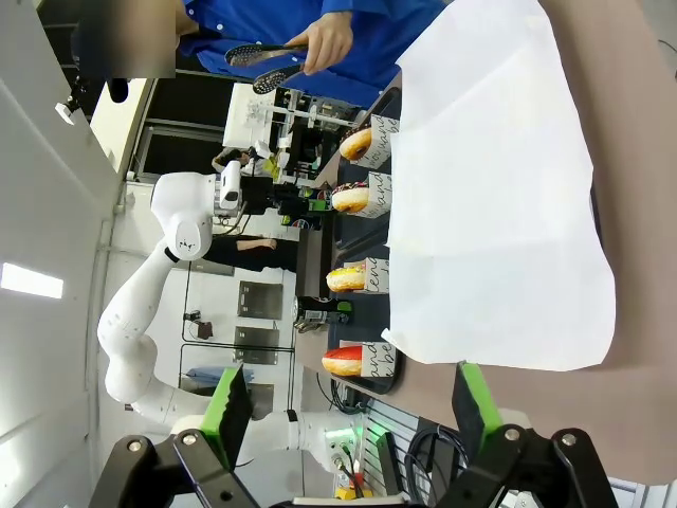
What is the depth value of the spot at (382, 257)?
25 in
In terms of distance to the camera, which is greater: the spot at (373, 198) or the spot at (122, 413)?
The spot at (122, 413)
Along the viewing direction, how far away is the spot at (54, 464)?
82 in
How far back from the lens is the spot at (632, 435)?
8 in
Checking: how far is the spot at (417, 471) from my camera right now?
27 in
Determine the distance from the spot at (122, 413) to the spot at (417, 471).
129 in
Camera distance of the spot at (104, 225)?
111 in
